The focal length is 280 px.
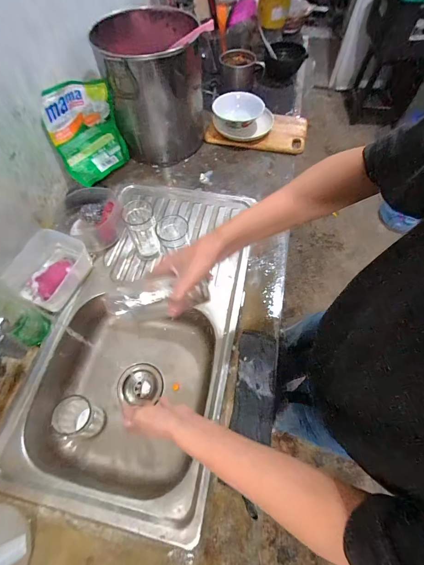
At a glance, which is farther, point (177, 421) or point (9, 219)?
point (9, 219)

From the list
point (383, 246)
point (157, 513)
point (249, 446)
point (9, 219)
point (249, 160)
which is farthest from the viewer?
point (383, 246)

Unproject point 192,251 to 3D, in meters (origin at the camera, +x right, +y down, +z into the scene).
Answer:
(-0.027, -0.044, 0.386)

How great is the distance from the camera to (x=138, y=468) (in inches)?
22.56

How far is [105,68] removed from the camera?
643 mm

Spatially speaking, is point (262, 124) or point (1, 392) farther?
point (262, 124)

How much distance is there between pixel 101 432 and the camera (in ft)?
2.054

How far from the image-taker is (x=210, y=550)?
1.416 ft

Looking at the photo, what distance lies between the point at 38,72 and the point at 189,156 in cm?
45.2

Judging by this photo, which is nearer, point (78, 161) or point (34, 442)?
point (34, 442)

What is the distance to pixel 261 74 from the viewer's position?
99.1cm

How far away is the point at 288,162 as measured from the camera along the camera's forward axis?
0.845 m

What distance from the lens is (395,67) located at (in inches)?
77.28

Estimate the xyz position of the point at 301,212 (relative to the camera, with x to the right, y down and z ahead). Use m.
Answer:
(0.122, -0.096, 0.380)

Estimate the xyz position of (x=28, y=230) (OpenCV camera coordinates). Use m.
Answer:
(-0.428, -0.123, 0.638)

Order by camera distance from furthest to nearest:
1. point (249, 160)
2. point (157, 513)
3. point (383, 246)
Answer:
1. point (383, 246)
2. point (249, 160)
3. point (157, 513)

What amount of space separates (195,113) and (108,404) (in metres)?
0.915

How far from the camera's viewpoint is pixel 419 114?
1.988 m

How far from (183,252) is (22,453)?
1.545 ft

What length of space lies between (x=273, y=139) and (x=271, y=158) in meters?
0.085

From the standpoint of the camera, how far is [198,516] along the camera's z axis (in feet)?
1.466

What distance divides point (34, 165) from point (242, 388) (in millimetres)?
666

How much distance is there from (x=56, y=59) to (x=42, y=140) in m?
0.275
